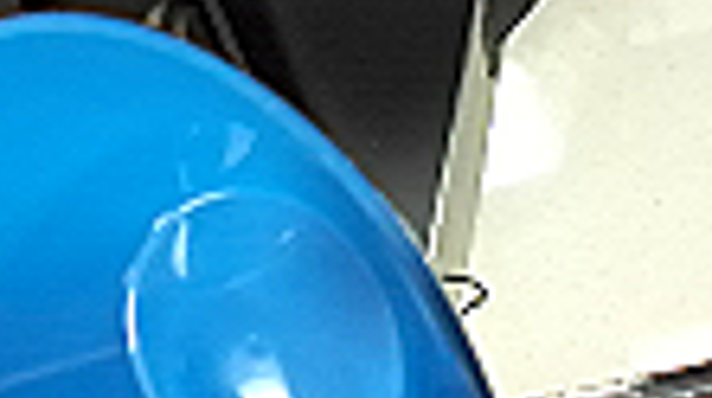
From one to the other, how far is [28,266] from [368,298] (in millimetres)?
98

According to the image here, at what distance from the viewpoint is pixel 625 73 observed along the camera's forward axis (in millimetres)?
670

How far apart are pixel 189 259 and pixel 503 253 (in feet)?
2.13

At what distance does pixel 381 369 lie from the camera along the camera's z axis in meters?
0.15

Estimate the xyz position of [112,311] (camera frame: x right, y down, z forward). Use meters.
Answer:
(-0.074, 0.034, 0.178)

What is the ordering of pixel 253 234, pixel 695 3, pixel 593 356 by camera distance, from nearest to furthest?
pixel 253 234 < pixel 695 3 < pixel 593 356

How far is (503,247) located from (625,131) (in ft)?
0.68

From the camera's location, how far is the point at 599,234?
0.73m

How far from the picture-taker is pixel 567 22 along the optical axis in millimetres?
668

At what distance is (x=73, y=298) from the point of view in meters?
0.17

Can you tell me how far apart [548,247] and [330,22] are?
1.521ft

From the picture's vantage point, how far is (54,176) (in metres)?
0.16

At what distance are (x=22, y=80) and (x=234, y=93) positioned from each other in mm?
49

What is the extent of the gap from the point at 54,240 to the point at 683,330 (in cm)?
78.1

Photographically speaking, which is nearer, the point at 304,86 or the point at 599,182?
the point at 304,86

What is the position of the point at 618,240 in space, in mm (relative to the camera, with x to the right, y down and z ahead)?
(330, 52, 728)

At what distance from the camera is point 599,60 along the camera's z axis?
0.67 metres

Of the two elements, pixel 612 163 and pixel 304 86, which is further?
pixel 612 163

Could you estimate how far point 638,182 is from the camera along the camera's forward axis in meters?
0.70

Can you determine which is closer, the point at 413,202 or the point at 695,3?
the point at 413,202

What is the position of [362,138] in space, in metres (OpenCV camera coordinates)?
(0.005, -0.046, 0.438)

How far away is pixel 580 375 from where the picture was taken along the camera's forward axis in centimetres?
79.7

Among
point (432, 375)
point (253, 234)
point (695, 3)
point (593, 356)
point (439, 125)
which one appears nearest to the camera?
point (432, 375)
